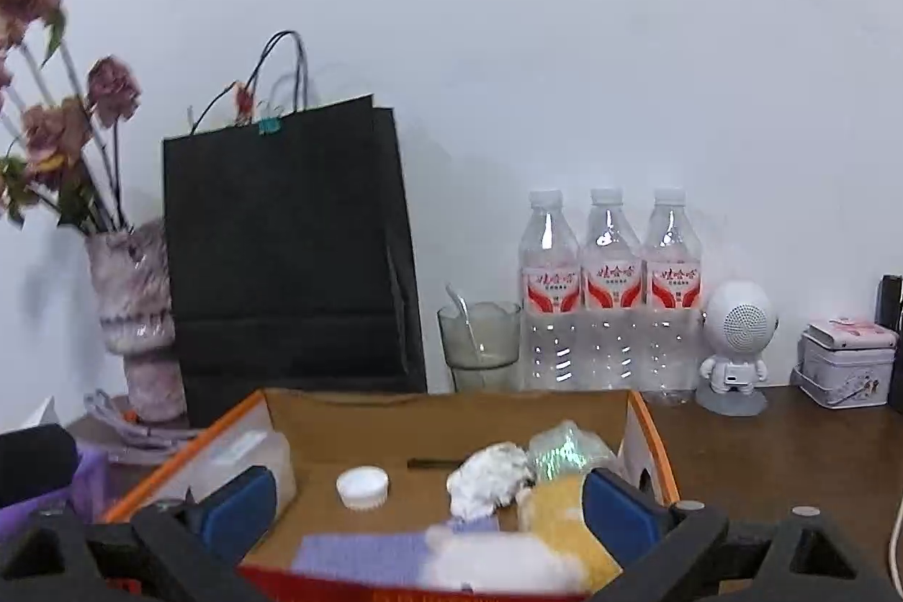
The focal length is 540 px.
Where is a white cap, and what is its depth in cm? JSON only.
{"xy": [363, 488], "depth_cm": 40.7}
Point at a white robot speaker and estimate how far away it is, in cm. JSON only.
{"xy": [736, 348], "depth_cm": 48.7}
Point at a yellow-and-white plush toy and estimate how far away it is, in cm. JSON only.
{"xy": [567, 520], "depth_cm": 28.1}
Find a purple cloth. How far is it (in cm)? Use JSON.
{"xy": [358, 553], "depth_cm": 34.4}
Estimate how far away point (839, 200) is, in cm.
46.8
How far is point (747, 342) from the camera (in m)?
0.479
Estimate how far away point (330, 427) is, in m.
0.466
